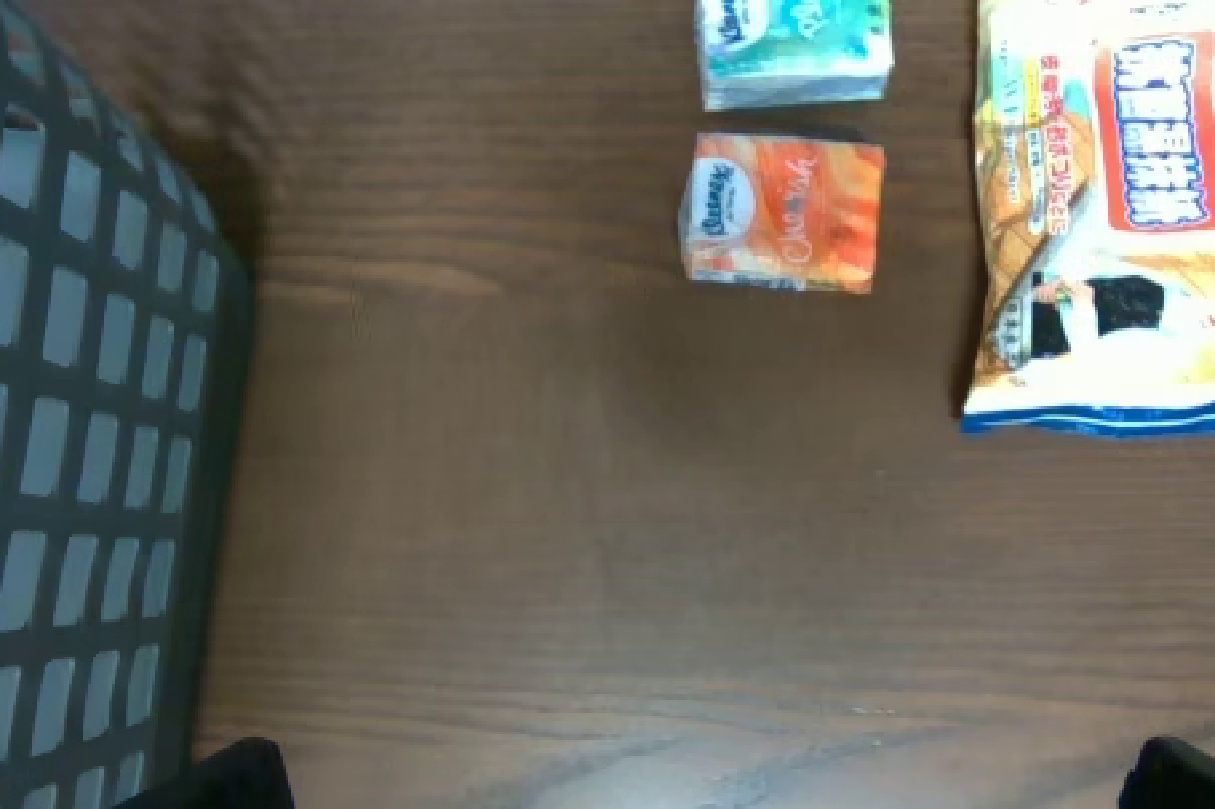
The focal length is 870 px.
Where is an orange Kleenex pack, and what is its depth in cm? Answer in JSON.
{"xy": [783, 190], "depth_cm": 32.6}
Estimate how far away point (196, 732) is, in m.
0.340
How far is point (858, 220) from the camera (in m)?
0.321
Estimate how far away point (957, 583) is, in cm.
33.3
